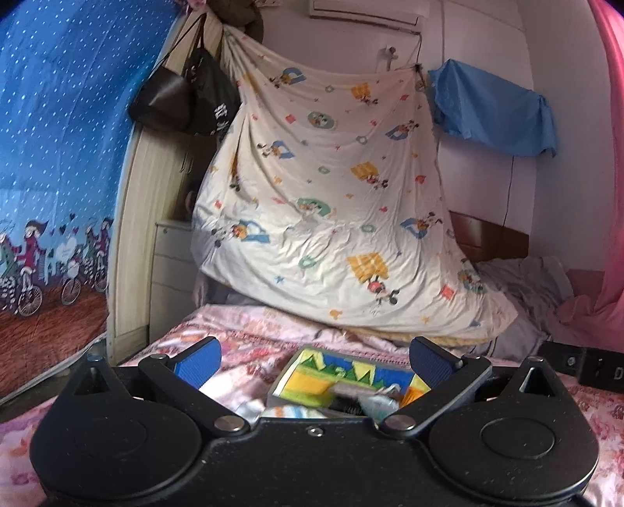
What distance is there between the spot at column 169, row 184 and the spot at column 497, row 309, in cm?
138.1 cm

What distance is there between the spot at column 390, row 30 and the spot at column 302, row 242, in cm?
161.3 cm

What distance is there between the spot at column 251, row 245 and the spot at column 160, row 113, in cm?
62.4 cm

